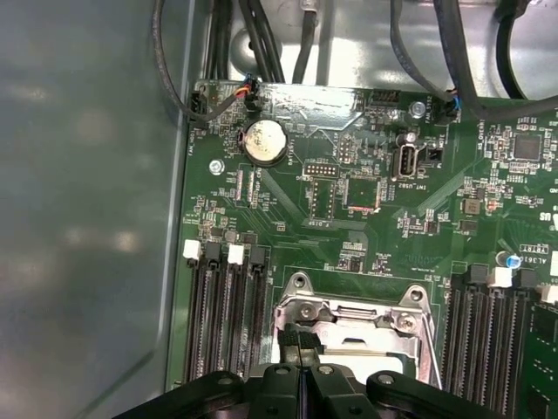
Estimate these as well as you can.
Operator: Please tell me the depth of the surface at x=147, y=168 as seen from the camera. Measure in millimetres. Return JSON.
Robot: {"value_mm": 143}
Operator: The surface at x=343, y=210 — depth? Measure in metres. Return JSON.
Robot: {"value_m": 0.169}
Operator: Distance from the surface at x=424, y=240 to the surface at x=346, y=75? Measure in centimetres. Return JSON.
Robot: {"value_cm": 9.4}
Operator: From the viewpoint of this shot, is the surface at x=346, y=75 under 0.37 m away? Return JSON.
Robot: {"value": true}
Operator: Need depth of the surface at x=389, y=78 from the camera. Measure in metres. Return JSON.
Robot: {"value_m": 0.180}
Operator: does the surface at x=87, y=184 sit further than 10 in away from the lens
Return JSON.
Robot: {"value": false}
